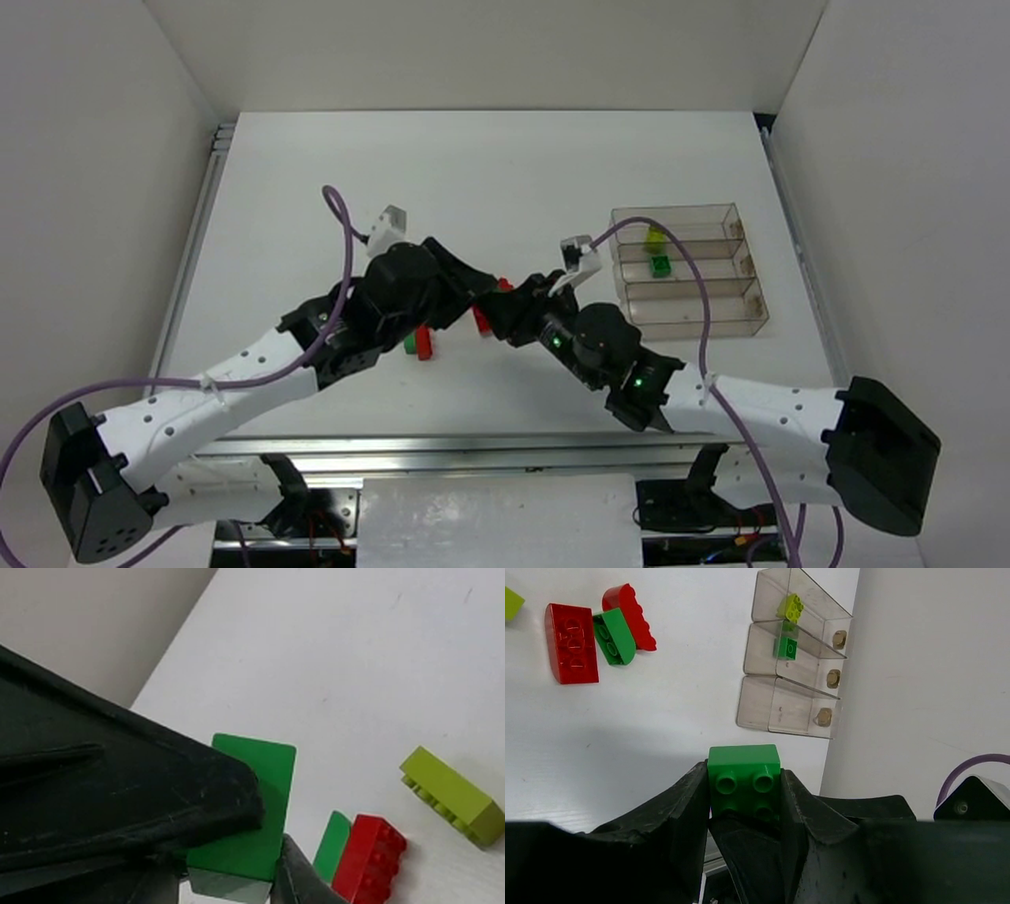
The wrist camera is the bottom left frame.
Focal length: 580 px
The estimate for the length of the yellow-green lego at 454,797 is 0.071 m.
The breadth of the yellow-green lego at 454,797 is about 0.025 m.
